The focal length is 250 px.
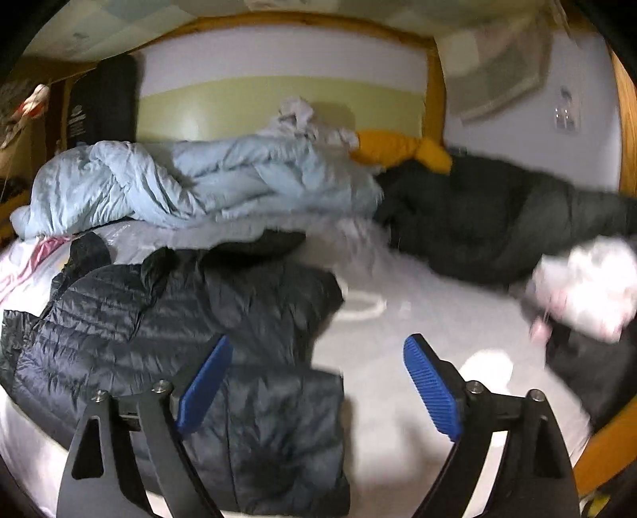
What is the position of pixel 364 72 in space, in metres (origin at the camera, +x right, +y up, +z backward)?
(0.210, 0.895, -0.840)

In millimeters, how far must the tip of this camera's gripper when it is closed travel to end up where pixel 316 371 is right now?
114

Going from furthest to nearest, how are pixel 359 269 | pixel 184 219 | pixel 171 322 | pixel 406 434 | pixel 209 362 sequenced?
pixel 184 219 > pixel 359 269 > pixel 171 322 > pixel 406 434 > pixel 209 362

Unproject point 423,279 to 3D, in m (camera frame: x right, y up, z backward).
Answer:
(0.201, -0.021, -0.437)

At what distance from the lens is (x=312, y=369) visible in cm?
22.7

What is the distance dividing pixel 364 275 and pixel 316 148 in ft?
1.430

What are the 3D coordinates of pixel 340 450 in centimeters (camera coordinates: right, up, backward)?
(1.9, -15.1, -16.2)

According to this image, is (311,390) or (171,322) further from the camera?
(171,322)

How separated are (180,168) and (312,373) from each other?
0.751m

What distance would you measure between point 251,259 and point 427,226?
34.7 centimetres

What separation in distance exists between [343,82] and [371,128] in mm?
258

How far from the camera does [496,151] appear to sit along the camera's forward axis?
70.2 centimetres

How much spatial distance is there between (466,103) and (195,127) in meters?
1.181

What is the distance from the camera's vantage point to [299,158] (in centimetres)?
66.6

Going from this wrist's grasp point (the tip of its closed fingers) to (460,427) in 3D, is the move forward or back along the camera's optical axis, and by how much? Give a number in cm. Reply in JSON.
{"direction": "back", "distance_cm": 7.3}

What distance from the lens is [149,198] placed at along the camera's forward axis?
1.889 ft

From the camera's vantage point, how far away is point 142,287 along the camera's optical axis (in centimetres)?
34.8

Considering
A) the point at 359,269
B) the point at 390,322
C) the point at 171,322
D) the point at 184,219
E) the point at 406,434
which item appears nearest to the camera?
the point at 406,434

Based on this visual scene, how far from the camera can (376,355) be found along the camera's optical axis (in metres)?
0.279

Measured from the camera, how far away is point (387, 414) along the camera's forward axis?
0.205 meters

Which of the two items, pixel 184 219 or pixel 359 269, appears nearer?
pixel 359 269

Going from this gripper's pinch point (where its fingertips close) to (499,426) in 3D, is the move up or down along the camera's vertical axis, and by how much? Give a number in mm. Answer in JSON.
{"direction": "down", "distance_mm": 19}

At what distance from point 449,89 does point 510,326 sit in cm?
112.5

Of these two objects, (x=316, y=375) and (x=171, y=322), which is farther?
(x=171, y=322)

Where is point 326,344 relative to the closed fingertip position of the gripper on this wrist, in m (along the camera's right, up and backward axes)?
(0.009, -0.059, -0.168)

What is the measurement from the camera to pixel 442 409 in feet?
0.224

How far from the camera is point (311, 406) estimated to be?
7.75 inches
